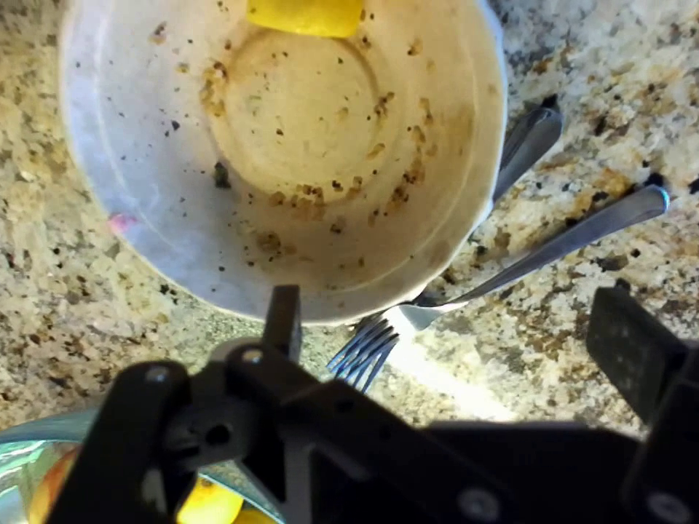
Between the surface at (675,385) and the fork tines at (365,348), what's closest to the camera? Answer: The surface at (675,385).
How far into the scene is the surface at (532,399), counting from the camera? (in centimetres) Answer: 35.0 centimetres.
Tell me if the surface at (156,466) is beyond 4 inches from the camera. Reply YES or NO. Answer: NO.
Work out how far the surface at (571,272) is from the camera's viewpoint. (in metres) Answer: 0.309 metres.
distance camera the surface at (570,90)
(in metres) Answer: 0.268 metres.
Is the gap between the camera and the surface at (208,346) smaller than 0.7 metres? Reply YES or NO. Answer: YES.
